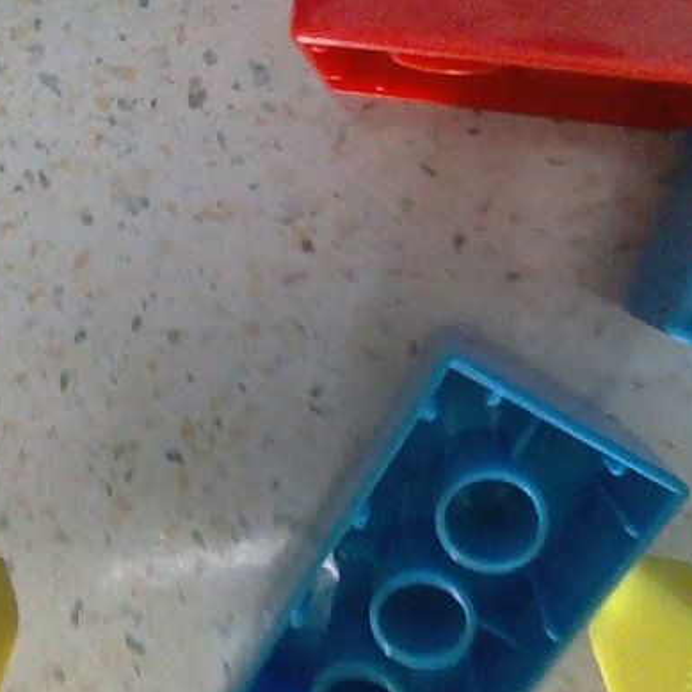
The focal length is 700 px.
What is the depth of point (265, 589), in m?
0.12
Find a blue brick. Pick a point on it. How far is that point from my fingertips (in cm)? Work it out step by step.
Where the fingertips would meet: at (301, 591), depth ≈ 9.3 cm
Blue brick: at (498, 504), depth ≈ 9.2 cm
Ahead = object depth − fingertip depth = 9.2 − 9.3 = -0.1 cm
Right of the fingertips ≈ 2.6 cm
Down from the fingertips ≈ -1.2 cm
Distance = √(ahead² + right² + down²) = √((-0.1)² + 2.6² + (-1.2)²) = 2.9 cm
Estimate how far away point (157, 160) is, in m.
0.11
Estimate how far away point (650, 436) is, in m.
0.10
